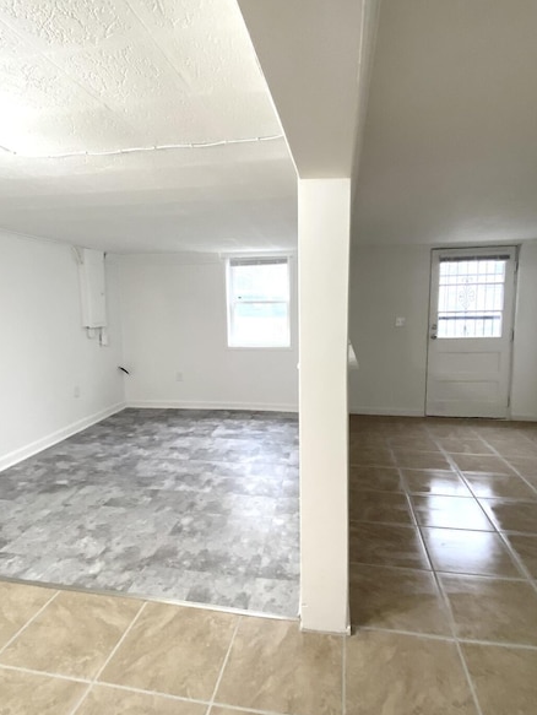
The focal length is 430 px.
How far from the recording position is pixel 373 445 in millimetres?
4322

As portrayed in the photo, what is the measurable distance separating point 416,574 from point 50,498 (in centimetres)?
261

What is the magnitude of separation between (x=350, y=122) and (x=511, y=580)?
2301 mm

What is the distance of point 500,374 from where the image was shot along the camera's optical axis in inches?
207

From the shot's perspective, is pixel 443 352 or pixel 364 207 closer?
pixel 364 207

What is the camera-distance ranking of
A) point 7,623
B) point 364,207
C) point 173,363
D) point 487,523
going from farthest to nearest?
point 173,363 > point 364,207 > point 487,523 > point 7,623

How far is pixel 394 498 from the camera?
3151mm

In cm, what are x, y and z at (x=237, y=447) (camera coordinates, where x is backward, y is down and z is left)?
(-434, 92, 32)

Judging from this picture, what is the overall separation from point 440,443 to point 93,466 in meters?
3.42

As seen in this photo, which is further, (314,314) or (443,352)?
(443,352)

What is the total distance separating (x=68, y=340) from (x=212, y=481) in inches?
98.9

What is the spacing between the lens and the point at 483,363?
208 inches

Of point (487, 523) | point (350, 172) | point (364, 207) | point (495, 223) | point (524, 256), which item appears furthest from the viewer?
point (524, 256)

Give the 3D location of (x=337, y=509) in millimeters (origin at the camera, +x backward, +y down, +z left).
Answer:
(-1792, 643, -291)

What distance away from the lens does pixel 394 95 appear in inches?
59.4

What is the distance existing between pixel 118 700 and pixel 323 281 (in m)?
1.74

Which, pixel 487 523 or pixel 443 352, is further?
pixel 443 352

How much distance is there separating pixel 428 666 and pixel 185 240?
4.10 meters

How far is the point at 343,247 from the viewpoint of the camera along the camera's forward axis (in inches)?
65.9

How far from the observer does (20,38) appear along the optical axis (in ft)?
3.86

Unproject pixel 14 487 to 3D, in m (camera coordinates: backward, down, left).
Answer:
(-3.38, 1.05, 2.05)

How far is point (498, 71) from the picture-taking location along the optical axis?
1.37 metres

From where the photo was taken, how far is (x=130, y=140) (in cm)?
185
